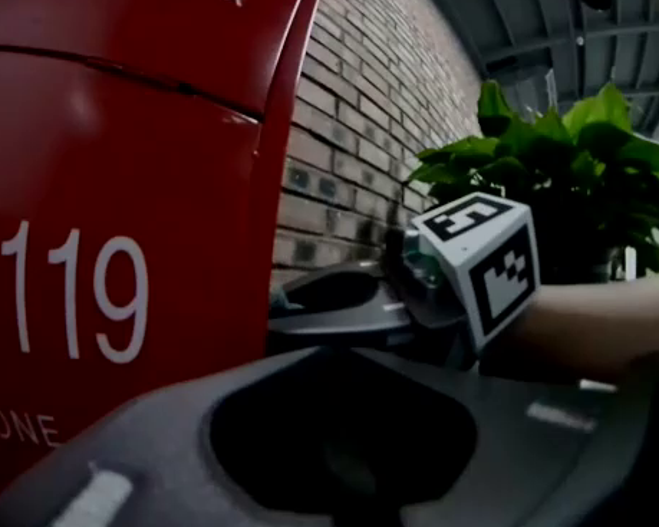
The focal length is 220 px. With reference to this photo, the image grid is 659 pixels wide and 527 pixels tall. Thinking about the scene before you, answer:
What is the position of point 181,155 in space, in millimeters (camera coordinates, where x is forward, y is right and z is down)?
(77, -66, -46)

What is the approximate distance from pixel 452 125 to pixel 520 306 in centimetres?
110.3

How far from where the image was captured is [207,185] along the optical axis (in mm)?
87

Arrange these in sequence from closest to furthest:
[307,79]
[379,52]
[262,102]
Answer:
1. [262,102]
2. [307,79]
3. [379,52]

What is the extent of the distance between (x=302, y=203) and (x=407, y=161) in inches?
15.12

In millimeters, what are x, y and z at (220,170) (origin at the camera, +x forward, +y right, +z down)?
(89, -51, -43)

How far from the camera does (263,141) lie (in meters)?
0.10

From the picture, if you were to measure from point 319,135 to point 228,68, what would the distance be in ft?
1.02

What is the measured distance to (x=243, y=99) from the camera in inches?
3.57

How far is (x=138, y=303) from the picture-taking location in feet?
0.23

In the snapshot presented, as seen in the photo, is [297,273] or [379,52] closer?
[297,273]

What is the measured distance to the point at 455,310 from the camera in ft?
0.36

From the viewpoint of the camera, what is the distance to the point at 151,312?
0.247 ft

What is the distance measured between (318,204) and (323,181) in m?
0.05

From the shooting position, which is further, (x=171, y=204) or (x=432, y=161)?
(x=432, y=161)

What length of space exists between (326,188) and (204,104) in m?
0.31

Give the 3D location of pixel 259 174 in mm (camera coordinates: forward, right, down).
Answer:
(102, -36, -45)

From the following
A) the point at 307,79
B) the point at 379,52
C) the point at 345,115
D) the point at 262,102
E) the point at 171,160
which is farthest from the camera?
the point at 379,52

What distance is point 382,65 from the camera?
482mm

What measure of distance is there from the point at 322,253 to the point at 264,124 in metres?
0.29

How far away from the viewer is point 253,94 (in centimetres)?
9.4

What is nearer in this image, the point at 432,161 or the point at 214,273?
the point at 214,273

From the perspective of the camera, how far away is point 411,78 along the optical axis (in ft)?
1.93
